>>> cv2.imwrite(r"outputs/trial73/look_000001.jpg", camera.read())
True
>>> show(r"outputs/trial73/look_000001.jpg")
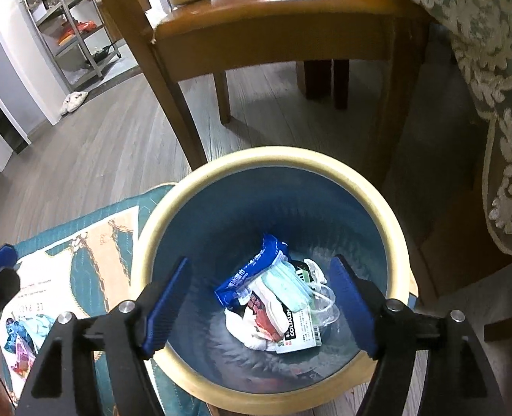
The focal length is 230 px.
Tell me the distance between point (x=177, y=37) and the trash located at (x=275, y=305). ~382 millimeters
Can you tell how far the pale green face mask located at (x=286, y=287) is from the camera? ~332 millimeters
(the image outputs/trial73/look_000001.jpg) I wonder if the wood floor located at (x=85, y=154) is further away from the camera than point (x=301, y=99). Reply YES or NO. YES
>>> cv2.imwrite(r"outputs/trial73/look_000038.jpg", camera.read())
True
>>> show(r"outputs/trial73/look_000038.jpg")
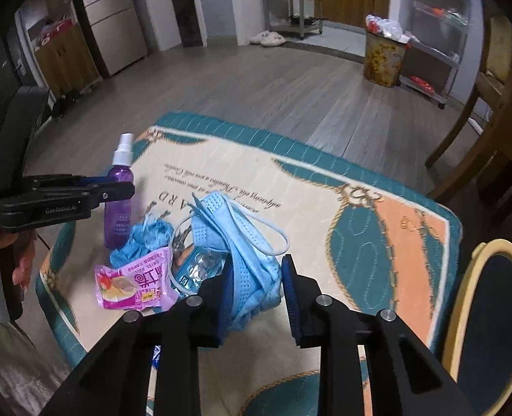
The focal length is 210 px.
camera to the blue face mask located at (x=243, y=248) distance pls ~115 millimeters
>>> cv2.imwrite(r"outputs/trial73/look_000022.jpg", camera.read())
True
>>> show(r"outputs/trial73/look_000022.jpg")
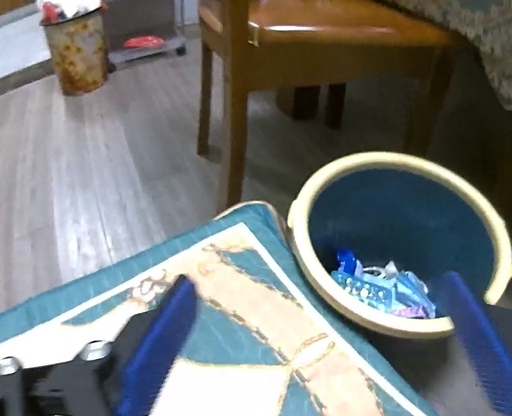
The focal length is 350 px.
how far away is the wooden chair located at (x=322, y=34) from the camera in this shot ~392 millimeters
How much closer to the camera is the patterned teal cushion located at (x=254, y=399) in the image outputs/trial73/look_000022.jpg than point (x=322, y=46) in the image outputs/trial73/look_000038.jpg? 988 millimeters
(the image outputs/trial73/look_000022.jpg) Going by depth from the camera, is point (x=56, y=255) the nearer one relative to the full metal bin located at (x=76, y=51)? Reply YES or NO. YES
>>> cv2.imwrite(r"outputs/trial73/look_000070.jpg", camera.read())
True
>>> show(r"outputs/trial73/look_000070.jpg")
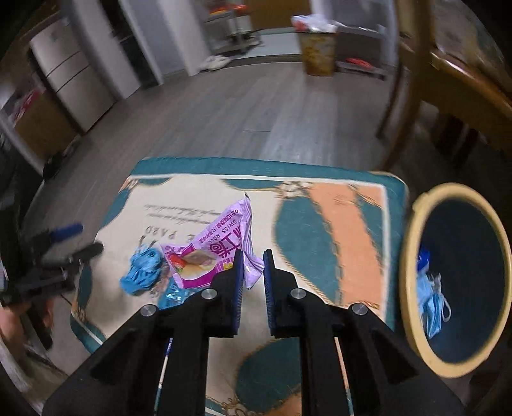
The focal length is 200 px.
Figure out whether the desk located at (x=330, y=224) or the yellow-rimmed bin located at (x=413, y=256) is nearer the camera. The yellow-rimmed bin
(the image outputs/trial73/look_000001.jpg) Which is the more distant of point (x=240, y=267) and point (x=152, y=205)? Point (x=240, y=267)
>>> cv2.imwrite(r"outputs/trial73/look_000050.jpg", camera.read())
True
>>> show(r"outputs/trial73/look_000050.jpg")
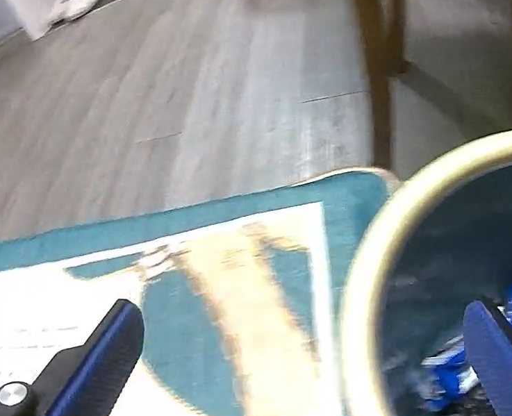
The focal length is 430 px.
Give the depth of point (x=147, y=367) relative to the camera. ~282 millimeters
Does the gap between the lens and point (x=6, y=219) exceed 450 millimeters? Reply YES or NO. YES
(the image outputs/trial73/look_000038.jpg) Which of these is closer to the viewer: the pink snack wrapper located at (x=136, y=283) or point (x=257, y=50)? The pink snack wrapper located at (x=136, y=283)
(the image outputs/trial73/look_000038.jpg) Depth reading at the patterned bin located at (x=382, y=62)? ~730 millimeters
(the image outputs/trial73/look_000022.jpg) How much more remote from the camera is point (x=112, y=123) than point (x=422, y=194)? ~535 millimeters
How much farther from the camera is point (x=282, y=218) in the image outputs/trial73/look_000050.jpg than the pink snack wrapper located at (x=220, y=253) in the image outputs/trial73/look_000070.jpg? 161 millimeters
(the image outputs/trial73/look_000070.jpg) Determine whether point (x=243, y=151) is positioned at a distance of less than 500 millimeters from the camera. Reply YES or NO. NO
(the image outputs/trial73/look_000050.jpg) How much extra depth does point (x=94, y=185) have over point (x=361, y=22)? ~492 millimeters
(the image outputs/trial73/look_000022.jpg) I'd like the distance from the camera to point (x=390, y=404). ~258 millimeters
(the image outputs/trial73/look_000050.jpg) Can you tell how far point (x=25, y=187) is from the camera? ~909 millimeters
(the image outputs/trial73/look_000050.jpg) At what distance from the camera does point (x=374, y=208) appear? ~302 millimeters
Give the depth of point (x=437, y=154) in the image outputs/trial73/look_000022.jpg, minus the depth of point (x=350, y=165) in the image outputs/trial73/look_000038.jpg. 651 millimeters
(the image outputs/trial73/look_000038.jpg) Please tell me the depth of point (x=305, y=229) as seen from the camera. ~203 millimeters
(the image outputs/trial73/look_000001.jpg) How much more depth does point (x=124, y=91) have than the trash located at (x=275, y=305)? ~766 millimeters
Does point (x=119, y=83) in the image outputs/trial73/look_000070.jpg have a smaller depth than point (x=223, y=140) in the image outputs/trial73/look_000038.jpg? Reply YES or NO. NO
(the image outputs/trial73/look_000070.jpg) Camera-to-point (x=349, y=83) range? ~833 millimeters
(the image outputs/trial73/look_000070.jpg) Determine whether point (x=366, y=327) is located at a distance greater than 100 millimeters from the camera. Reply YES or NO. NO
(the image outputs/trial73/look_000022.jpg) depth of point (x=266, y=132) ~943 millimeters
